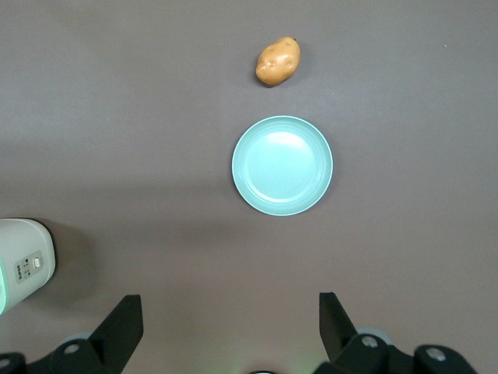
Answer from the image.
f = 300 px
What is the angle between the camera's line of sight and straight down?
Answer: about 9°
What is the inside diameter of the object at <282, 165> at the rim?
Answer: about 181 mm
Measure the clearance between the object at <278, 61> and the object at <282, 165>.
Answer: about 57 mm
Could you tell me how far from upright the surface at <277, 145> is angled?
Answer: about 89°
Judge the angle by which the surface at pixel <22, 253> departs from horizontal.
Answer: about 86°
